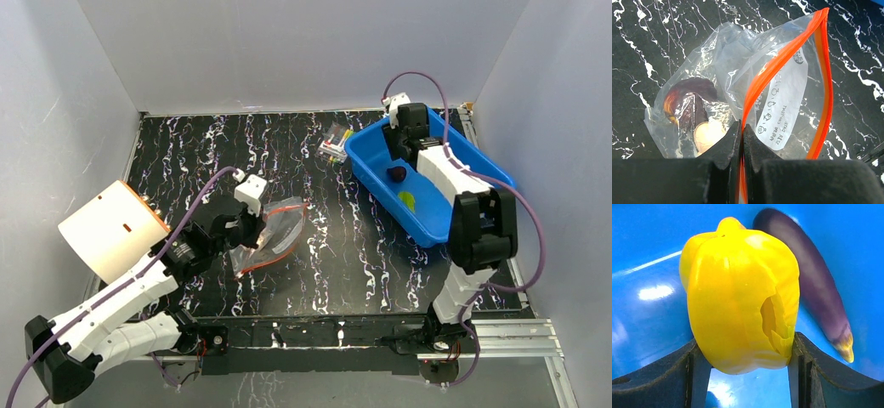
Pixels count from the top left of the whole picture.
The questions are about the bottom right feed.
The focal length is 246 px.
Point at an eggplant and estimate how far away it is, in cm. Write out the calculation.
Position in the image: (817, 282)
Opposite edges: (765, 208), (852, 340)
Apparent span = sqrt((852 - 765)**2 + (340 - 208)**2) = 158 px
Physical span ~ 17.8 cm
Depth = focal length * physical span / apparent span = 246 * 17.8 / 158 = 27.7 cm
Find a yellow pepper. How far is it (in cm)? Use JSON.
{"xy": [741, 293], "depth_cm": 9.1}
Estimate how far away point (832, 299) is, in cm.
26.6
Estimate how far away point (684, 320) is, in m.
0.25
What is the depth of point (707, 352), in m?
0.12
